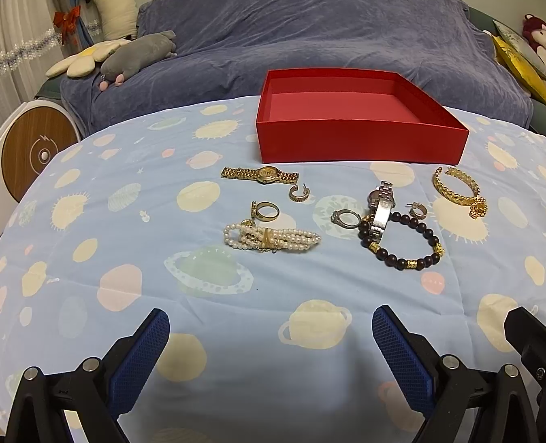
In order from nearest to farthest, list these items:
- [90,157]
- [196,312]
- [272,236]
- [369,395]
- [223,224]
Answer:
[369,395], [196,312], [272,236], [223,224], [90,157]

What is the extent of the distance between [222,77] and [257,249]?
0.835 m

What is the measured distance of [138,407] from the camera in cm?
10.7

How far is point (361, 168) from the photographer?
0.795 feet

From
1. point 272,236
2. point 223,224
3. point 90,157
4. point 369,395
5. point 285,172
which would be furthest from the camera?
point 90,157

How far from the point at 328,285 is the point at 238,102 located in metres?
0.375

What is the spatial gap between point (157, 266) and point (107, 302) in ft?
0.177

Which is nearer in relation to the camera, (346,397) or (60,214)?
(346,397)

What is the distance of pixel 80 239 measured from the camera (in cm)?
21.5

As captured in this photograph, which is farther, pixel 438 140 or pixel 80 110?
pixel 80 110

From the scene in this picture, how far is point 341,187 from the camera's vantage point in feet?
0.735

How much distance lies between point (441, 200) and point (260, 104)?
0.714 ft

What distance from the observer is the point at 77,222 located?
23.6 centimetres

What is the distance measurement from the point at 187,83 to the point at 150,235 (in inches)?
32.67

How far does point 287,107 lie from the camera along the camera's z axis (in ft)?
1.208

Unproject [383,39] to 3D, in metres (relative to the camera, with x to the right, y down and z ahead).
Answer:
(0.518, -0.878, 0.872)

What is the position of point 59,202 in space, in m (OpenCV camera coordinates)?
(-0.302, -0.034, 0.260)

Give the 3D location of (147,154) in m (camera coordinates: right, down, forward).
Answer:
(-0.177, -0.098, 0.317)

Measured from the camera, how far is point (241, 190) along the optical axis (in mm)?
236

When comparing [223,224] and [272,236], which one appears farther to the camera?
[223,224]

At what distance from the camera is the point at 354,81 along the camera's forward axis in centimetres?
38.9

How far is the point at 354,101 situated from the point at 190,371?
426 millimetres

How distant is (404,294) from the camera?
147 millimetres
